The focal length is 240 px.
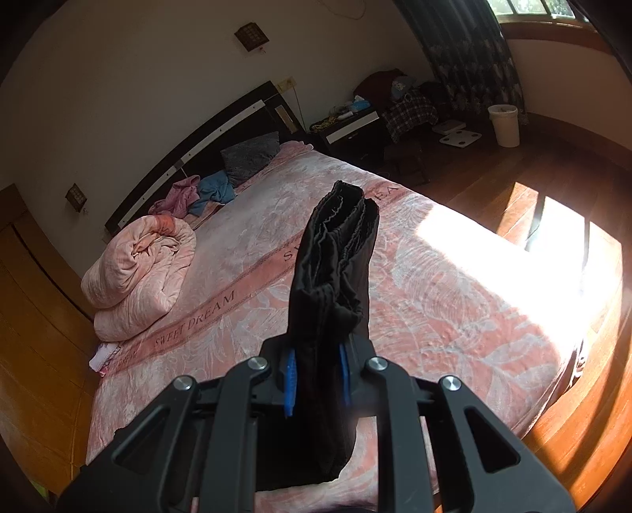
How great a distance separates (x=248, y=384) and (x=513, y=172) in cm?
162.3

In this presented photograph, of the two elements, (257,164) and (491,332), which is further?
(257,164)

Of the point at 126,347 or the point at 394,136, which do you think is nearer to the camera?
the point at 126,347

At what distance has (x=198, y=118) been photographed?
60.86 inches

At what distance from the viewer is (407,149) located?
1.341m

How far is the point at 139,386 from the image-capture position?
57.4 cm

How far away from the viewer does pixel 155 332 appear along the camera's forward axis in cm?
76.9

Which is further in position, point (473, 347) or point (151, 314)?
point (151, 314)

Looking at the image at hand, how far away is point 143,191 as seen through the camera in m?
1.646

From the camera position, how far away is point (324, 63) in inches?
61.33

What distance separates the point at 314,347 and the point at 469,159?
5.735 ft

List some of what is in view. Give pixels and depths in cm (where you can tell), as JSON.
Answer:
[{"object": "bed", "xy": [435, 300], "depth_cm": 34.4}, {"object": "folded black pants", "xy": [332, 276]}]

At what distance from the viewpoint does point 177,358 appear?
579 millimetres

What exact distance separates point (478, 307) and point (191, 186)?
1.753 meters

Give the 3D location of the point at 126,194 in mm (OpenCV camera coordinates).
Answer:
(-1711, -576, 1622)

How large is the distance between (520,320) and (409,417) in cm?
31.9

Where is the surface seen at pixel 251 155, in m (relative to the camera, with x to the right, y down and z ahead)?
(-0.464, -0.730, 1.564)

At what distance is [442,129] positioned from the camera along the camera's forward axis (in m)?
1.721
